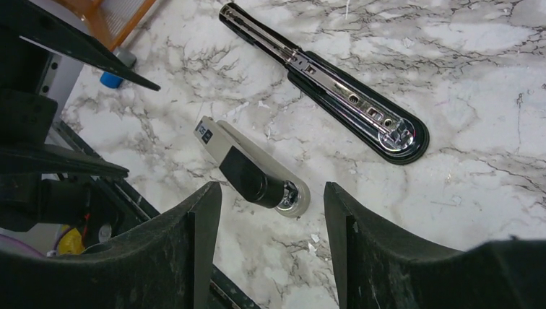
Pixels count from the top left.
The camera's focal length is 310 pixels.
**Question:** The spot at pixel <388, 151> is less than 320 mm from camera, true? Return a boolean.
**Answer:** true

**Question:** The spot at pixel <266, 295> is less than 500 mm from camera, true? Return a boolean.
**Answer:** true

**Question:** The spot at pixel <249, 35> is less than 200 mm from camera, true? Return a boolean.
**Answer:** false

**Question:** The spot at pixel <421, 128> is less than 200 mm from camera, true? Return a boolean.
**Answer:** false

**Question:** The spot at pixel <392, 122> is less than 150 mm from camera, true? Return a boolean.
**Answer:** false

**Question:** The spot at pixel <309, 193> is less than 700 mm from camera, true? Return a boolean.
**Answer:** true

